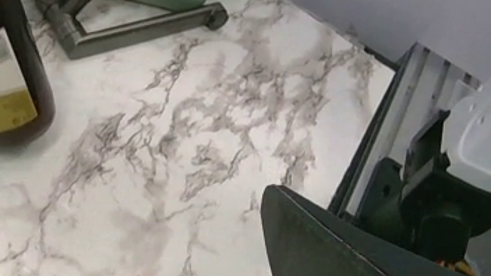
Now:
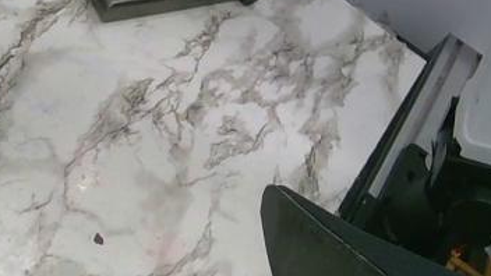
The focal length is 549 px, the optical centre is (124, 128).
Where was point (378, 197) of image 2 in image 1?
[356, 214]
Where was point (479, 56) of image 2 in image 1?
[446, 63]
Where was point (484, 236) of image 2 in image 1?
[455, 251]
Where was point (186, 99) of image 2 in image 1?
[158, 132]
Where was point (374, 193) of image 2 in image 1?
[351, 210]
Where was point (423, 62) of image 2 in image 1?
[392, 72]
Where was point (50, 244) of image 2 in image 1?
out of view
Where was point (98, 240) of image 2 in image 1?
out of view
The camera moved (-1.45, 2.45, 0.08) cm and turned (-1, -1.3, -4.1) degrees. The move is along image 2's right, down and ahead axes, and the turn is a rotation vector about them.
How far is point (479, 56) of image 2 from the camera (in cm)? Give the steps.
Same point in image 1: (446, 63)
Lens distortion: small
Corrected for the turn = (446, 63) rotated by (1, 1.3, 4.1) degrees = (468, 76)
Disparity in y = 76 − 56 = 20 px
Pixels from centre = 76 − 128 = -52 px
Depth = (focal length × move down − pixels from centre × move ahead) ÷ disparity = (549 × 2.45 − (-52) × 0.08) ÷ 20 = (1345.05 − (-4.16)) ÷ 20 = 1349.21 ÷ 20 = 67.5 cm
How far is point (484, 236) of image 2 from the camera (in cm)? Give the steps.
Same point in image 1: (455, 251)
Lens distortion: too large to triangulate
Depth by eye ≈ 40.4 cm
